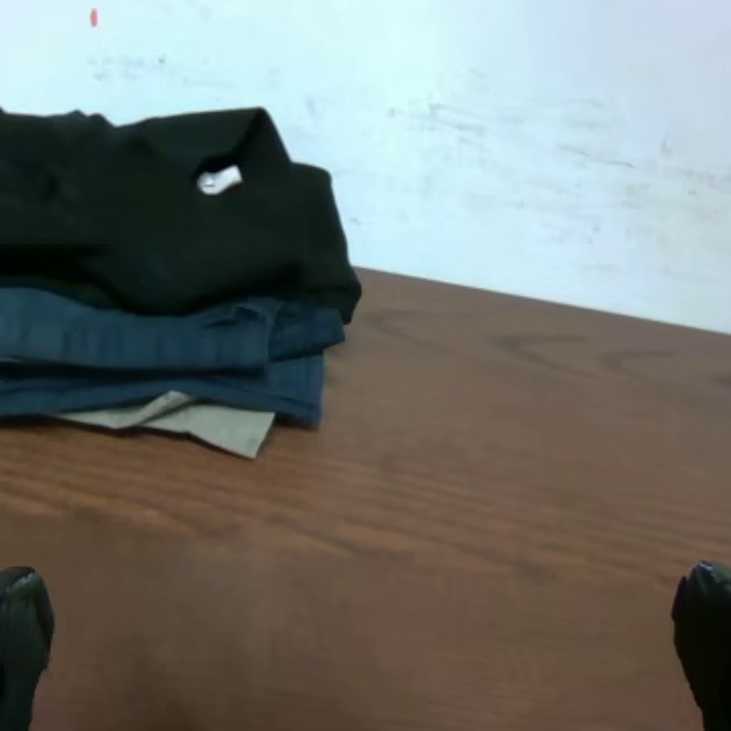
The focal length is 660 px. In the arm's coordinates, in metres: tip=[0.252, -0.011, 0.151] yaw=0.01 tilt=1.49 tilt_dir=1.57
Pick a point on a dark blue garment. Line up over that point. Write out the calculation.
Dark blue garment: at (96, 346)
Where the gripper would land: below the image
Error right in the image ≈ -0.113 m
Error up in the image ≈ 0.220 m
Image right, in the arm's axes = (cos(yaw), sin(yaw)) = (cos(0.01), sin(0.01)) = (1.000, 0.010)
Image up, in the arm's axes = (-sin(yaw), cos(yaw)) = (-0.010, 1.000)
Move = error right · image right + error up · image up = -0.113 · (1.000, 0.010) + 0.220 · (-0.010, 1.000) = (-0.115, 0.219) m
Goal = tip + move = (0.252, -0.011) + (-0.115, 0.219) = (0.137, 0.208) m
Distance to move = √((-0.115)² + 0.219²) = 0.247 m
Lined up before the move (within 0.02 m)? 0.247 ≥ 0.02, so no
